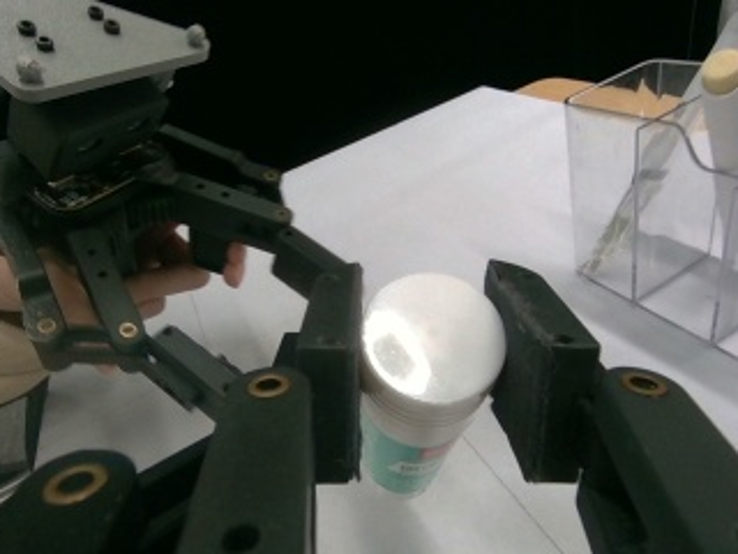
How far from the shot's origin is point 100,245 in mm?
168

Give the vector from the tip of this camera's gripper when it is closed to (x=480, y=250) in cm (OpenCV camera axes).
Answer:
(6.2, -2.6, 21.6)

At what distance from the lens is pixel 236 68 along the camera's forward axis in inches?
42.57

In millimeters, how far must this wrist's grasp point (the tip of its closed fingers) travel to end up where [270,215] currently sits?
98

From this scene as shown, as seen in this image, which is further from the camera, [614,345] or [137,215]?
[614,345]

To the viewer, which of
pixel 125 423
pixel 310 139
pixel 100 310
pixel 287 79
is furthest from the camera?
pixel 310 139

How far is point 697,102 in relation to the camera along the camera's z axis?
21.1 centimetres

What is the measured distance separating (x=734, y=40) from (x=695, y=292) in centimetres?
10.6

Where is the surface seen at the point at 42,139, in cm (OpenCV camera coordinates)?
(-9.6, -4.0, 14.8)

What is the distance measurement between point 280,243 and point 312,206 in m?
0.263

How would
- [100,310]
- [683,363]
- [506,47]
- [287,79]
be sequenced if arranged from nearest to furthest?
1. [100,310]
2. [683,363]
3. [287,79]
4. [506,47]

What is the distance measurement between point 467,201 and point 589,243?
139mm

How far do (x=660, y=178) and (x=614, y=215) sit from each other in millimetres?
36

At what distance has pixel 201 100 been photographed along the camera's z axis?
108.1 cm

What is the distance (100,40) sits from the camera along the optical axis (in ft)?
0.470

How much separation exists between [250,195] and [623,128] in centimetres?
15.5

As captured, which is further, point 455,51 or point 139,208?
point 455,51

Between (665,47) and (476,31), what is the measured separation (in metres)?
0.464

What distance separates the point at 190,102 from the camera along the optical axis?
3.518 feet

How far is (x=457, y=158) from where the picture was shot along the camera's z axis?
17.91 inches

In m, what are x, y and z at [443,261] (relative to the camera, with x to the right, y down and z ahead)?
(0.050, -0.010, 0.329)

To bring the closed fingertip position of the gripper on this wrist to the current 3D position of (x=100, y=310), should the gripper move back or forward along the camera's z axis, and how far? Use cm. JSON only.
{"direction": "forward", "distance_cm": 4.2}

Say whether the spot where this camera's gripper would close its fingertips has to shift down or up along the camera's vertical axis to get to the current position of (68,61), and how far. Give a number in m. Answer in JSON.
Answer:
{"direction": "up", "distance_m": 0.067}

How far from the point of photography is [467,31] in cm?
125.0

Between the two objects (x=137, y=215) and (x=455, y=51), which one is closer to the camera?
(x=137, y=215)

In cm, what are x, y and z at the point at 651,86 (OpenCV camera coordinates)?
(14.1, -9.5, 24.5)

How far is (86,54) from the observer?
0.139 metres
